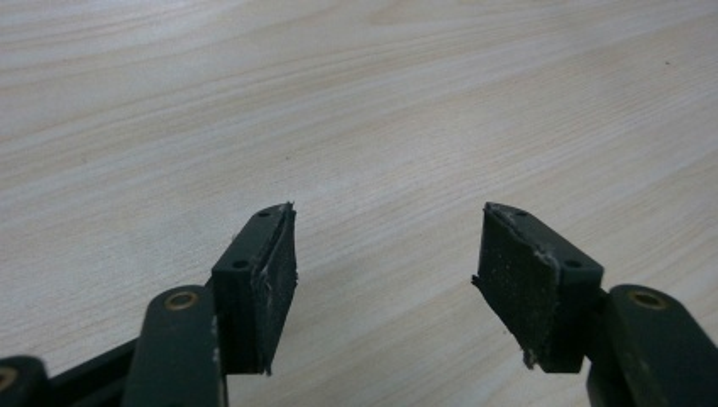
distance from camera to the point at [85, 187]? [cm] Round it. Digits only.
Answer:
13
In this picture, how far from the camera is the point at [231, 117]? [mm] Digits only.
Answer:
150
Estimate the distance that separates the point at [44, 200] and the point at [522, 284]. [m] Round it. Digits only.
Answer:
0.15
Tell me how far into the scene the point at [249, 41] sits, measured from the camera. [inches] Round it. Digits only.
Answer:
7
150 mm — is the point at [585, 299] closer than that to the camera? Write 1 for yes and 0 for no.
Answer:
1
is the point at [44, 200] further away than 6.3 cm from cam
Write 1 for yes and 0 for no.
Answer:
1
